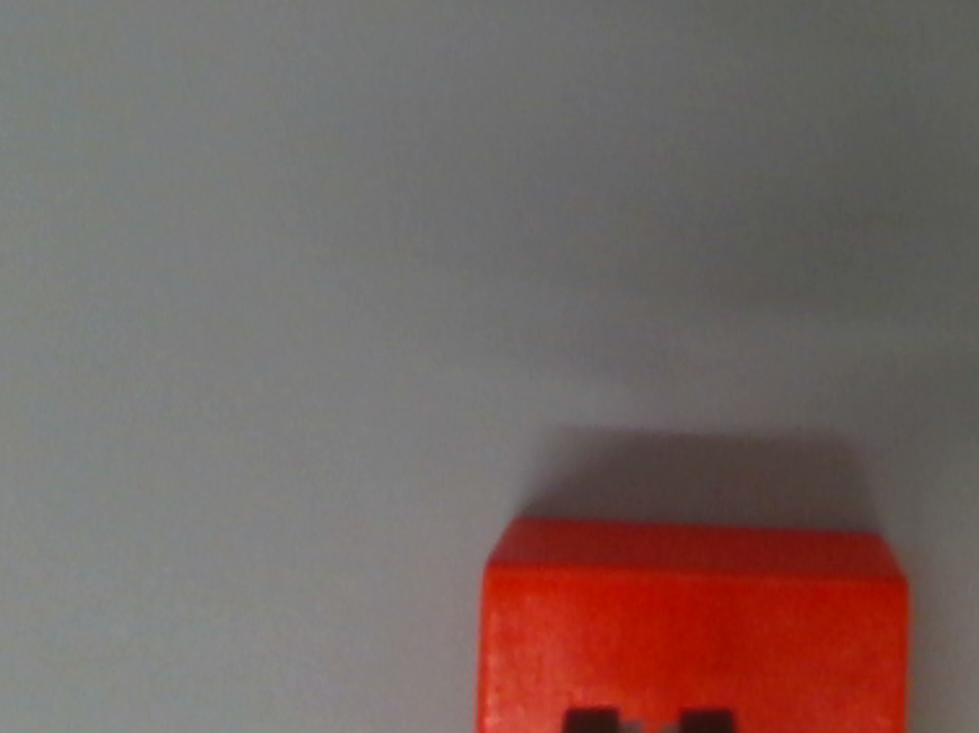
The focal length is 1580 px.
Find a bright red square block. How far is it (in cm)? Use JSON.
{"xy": [653, 622], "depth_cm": 16.0}
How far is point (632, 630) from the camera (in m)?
0.160
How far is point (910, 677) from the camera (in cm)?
17.9
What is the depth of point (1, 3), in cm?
17.8
